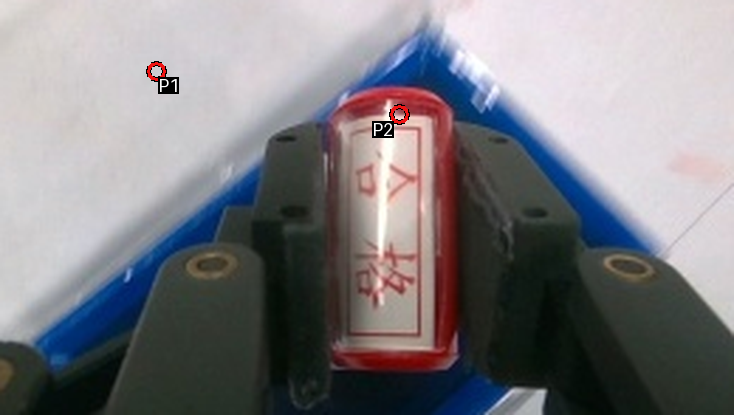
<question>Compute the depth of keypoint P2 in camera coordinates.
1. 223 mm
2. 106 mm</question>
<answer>2</answer>
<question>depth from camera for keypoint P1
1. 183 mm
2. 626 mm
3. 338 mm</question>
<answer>1</answer>
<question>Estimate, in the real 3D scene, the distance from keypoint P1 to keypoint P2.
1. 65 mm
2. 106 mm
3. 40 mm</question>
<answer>2</answer>
